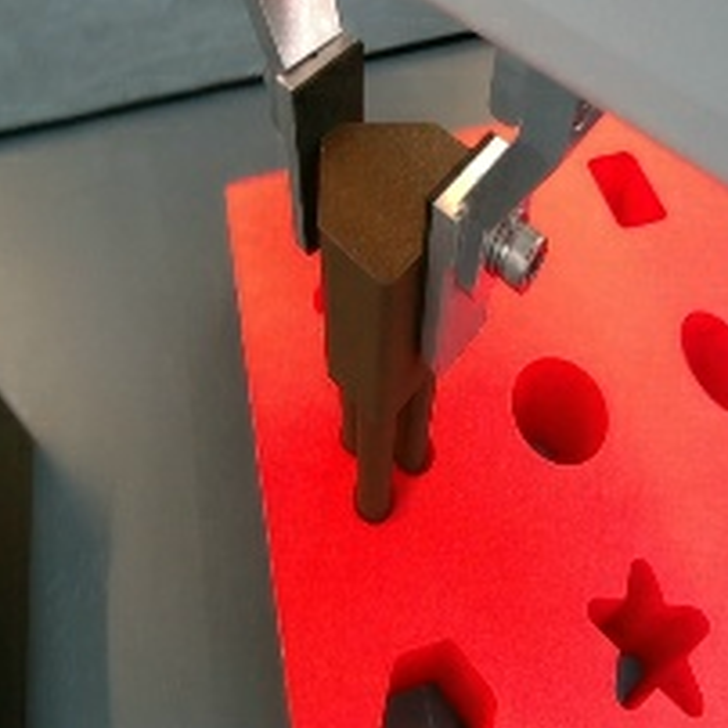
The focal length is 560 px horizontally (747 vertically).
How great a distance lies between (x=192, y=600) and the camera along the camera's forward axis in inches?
9.10

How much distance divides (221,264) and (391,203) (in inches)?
7.69

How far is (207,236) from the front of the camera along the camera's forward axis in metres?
0.317

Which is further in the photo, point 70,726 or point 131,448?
point 131,448

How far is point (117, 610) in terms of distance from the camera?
0.751 feet

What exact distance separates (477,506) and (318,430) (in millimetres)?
61

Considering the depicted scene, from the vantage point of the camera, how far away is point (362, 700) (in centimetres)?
16.8

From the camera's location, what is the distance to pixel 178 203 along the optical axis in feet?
1.074

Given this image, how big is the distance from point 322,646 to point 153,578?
0.097 m

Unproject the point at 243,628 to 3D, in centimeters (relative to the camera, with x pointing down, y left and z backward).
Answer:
(8.2, 5.0, -22.7)

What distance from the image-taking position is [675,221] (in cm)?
25.4

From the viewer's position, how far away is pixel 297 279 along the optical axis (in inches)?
9.40

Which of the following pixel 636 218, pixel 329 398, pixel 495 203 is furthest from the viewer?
pixel 636 218

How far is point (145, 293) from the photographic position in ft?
0.983

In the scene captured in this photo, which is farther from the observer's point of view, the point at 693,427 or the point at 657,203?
the point at 657,203

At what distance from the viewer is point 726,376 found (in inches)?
9.28

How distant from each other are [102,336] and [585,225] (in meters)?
0.239

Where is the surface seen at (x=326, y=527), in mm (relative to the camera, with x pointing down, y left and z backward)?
(42, 13, -192)

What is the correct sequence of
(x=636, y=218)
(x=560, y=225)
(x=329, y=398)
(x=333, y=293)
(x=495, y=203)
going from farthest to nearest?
(x=636, y=218) > (x=560, y=225) > (x=329, y=398) > (x=333, y=293) > (x=495, y=203)

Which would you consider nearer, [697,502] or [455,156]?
[455,156]

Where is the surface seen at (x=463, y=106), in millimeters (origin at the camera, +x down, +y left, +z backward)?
(-123, -63, -364)

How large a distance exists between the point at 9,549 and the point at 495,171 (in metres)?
0.218

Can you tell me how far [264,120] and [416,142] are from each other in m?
0.240
